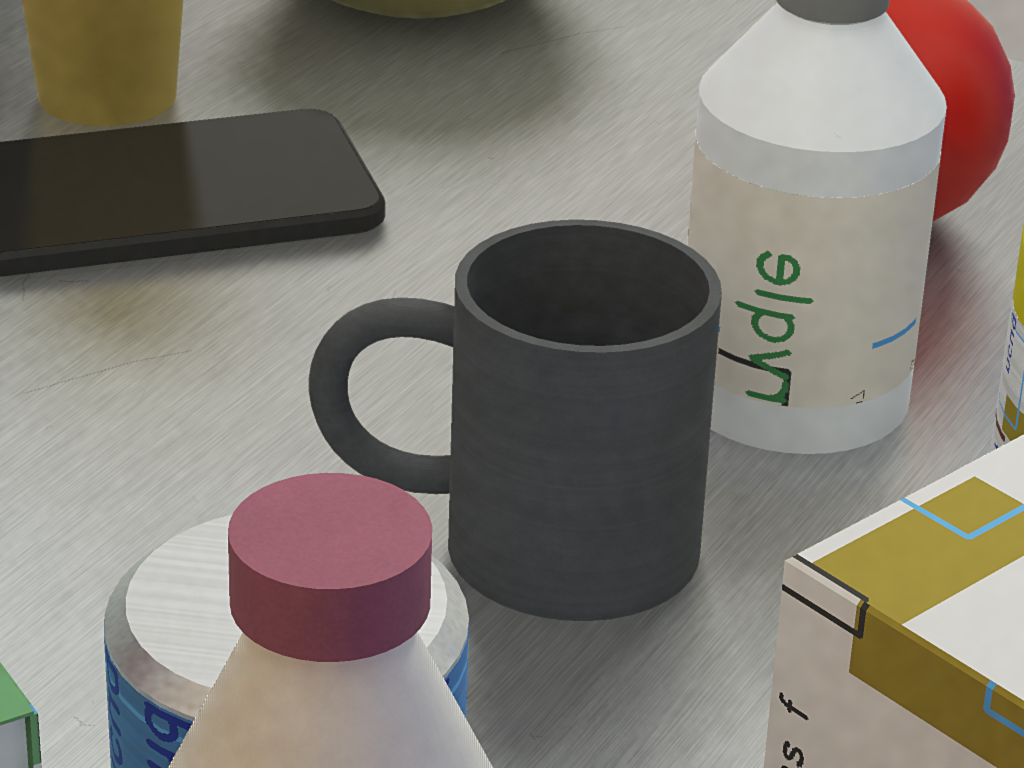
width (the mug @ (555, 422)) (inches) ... 4.0
